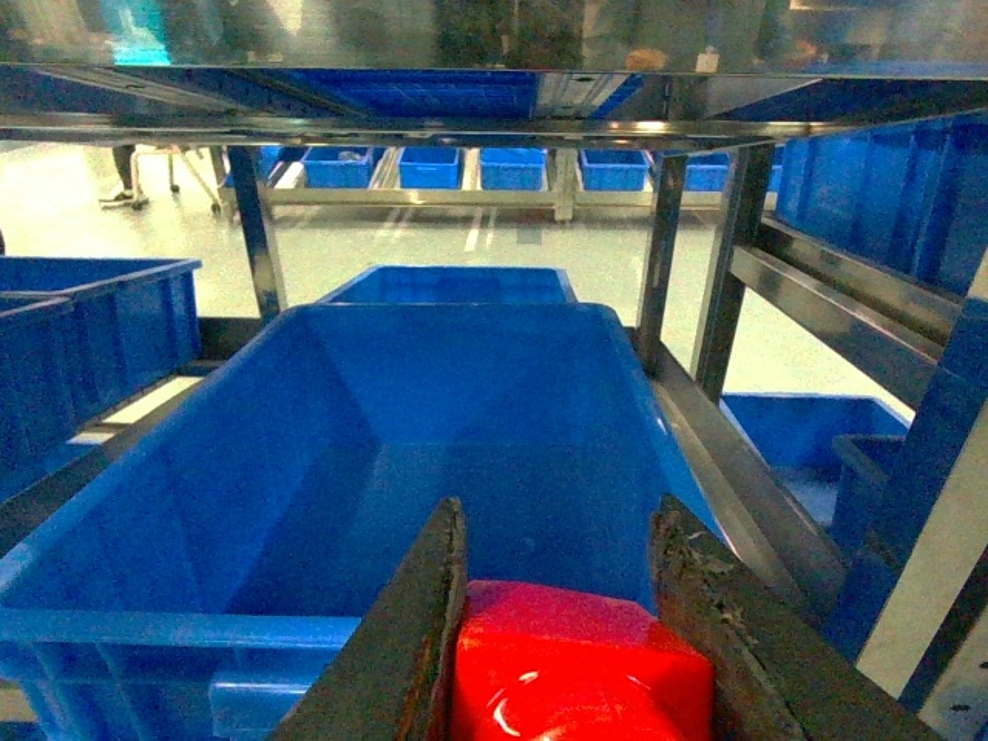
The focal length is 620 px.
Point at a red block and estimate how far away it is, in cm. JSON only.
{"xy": [581, 680], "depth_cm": 6.9}
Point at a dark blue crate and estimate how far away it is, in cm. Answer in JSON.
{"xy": [386, 450], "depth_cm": 68.5}
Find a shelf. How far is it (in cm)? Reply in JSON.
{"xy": [715, 332], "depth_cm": 101.3}
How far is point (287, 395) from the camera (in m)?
0.581
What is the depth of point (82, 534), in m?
0.309
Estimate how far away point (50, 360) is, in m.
0.729
